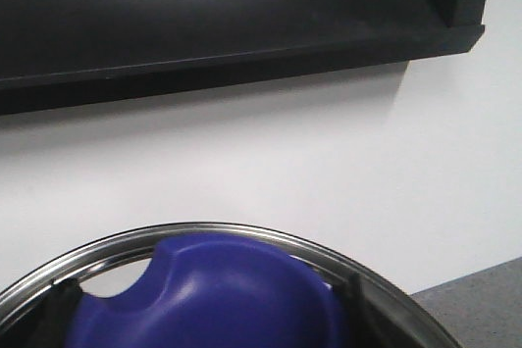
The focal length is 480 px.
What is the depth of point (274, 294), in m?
0.100
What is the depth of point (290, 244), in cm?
18.0
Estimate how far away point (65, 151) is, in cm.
38.5
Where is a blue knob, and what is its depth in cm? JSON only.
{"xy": [226, 340], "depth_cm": 9.6}
